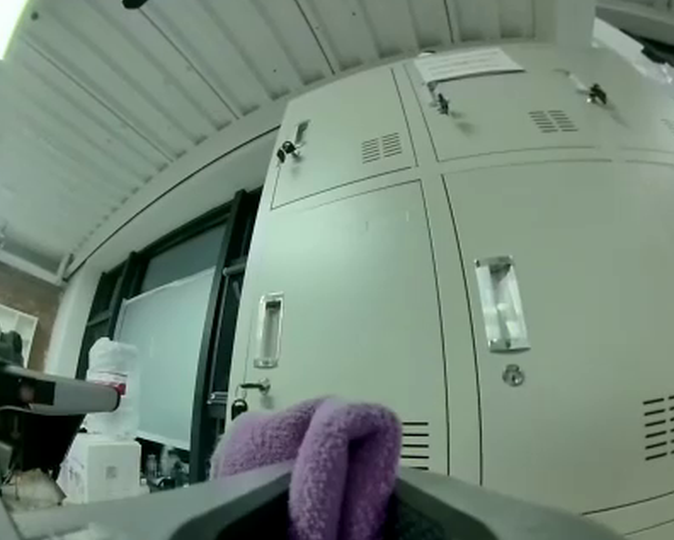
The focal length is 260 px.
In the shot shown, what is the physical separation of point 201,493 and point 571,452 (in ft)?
0.95

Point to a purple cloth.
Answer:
(332, 472)

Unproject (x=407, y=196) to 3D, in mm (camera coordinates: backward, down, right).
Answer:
(-363, -105, 98)

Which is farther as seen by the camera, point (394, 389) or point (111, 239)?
point (111, 239)

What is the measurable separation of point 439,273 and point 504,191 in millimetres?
150

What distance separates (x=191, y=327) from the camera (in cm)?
164.7

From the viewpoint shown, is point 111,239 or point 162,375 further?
point 111,239

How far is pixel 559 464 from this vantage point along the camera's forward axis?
0.475ft

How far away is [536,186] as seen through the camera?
29.3 cm

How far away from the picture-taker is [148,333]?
1889 millimetres

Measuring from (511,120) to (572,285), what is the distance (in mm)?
304

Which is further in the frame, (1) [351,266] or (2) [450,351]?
(1) [351,266]

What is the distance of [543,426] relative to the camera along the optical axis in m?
0.17

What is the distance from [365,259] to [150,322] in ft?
7.71

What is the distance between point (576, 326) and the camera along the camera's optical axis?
0.20 m

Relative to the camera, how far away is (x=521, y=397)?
0.626 ft

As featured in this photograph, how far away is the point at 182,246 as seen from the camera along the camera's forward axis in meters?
2.35

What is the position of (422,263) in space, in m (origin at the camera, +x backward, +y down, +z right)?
(-0.303, -0.010, 0.102)
